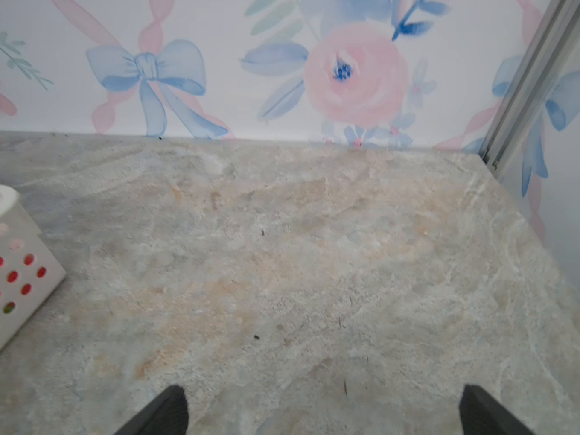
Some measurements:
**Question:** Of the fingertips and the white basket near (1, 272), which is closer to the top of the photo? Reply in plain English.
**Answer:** The white basket near (1, 272) is closer to the top edge than the fingertips.

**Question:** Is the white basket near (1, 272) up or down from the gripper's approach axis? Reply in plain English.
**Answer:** To aim directly at the white basket near (1, 272), the end effector must shift, in its own frame, down.

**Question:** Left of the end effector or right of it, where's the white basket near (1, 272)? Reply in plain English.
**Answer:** Compared with the jaws, the white basket near (1, 272) is off to the left.

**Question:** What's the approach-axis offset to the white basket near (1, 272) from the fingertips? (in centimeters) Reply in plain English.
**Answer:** The remaining forward travel before the fingers are even with the white basket near (1, 272) is 10.2cm.

